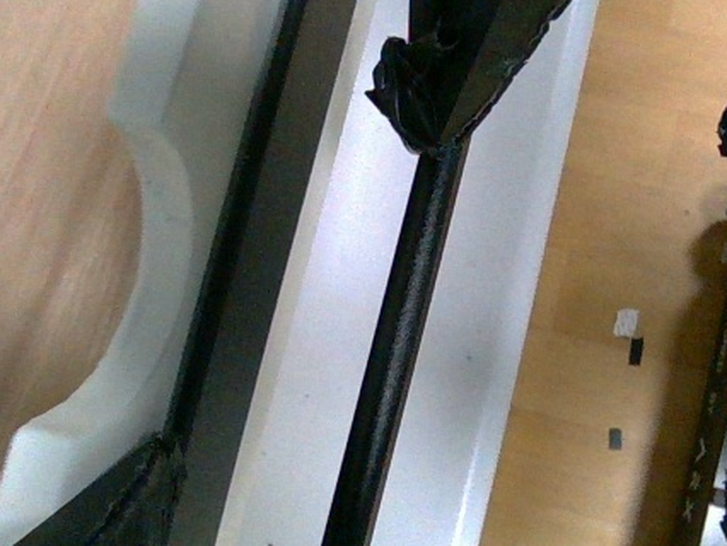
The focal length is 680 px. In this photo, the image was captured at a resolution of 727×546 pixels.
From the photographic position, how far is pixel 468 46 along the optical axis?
0.092 meters

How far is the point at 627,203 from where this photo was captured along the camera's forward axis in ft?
3.206

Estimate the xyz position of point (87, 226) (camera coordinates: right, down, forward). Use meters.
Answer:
(-0.064, -0.011, 0.160)

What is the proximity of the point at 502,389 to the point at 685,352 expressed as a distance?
782mm

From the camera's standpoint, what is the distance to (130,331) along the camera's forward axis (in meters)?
0.100

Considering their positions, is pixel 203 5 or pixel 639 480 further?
pixel 639 480

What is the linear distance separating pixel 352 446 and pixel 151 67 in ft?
0.220

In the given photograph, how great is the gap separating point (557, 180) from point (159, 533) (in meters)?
0.226

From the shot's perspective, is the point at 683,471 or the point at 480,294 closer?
the point at 480,294

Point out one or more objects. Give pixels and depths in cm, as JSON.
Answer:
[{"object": "bar handle", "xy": [376, 394], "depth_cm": 11.5}]

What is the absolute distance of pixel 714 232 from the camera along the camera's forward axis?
37.29 inches

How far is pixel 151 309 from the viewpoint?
100mm

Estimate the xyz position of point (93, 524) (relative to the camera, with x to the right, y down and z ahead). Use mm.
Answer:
(-31, 29, 77)

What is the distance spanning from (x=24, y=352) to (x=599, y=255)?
92.3cm

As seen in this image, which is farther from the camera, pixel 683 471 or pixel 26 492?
pixel 683 471

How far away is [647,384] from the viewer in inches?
37.17

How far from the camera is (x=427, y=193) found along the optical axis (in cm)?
11.7

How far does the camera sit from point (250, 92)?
0.347ft
